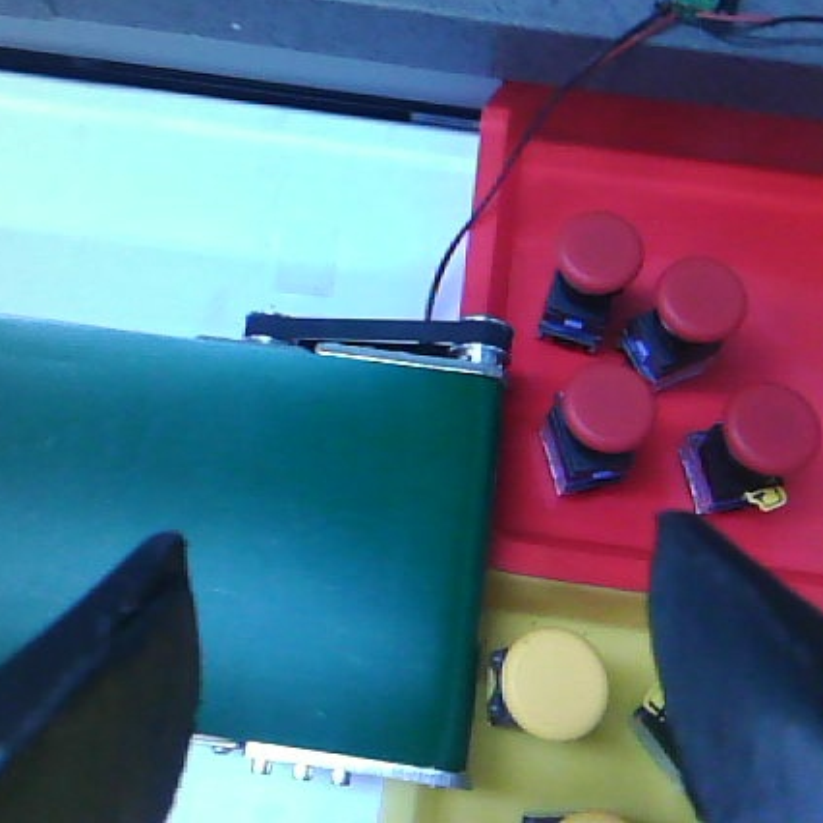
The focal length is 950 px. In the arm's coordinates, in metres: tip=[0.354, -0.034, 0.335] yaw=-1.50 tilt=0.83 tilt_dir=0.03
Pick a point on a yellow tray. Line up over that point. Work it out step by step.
Yellow tray: at (520, 773)
Going straight down, the gripper lands at: (408, 746)
Error right in the picture ≈ 0.047 m
Error up in the picture ≈ -0.005 m
Picture right, in the arm's axes = (cos(yaw), sin(yaw)) = (cos(-1.50), sin(-1.50)) = (0.071, -0.997)
Picture up, in the arm's axes = (-sin(yaw), cos(yaw)) = (0.997, 0.071)
Move = error right · picture right + error up · picture up = 0.047 · (0.071, -0.997) + (-0.005) · (0.997, 0.071) = (-0.002, -0.047) m
New position = tip + move = (0.354, -0.034) + (-0.002, -0.047) = (0.352, -0.081) m
Length of the move = √((-0.002)² + (-0.047)²) = 0.047 m
Lined up already (within 0.02 m)? 0.047 ≥ 0.02, so no
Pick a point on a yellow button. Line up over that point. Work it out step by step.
Yellow button: at (555, 679)
Going straight down, the gripper lands at: (408, 746)
Error right in the picture ≈ 0.052 m
Error up in the picture ≈ 0.020 m
Picture right, in the arm's axes = (cos(yaw), sin(yaw)) = (cos(-1.50), sin(-1.50)) = (0.071, -0.997)
Picture up, in the arm's axes = (-sin(yaw), cos(yaw)) = (0.997, 0.071)
Move = error right · picture right + error up · picture up = 0.052 · (0.071, -0.997) + 0.020 · (0.997, 0.071) = (0.024, -0.050) m
New position = tip + move = (0.354, -0.034) + (0.024, -0.050) = (0.378, -0.084) m
Length of the move = √(0.024² + (-0.050)²) = 0.055 m
Lined up already (within 0.02 m)? 0.055 ≥ 0.02, so no
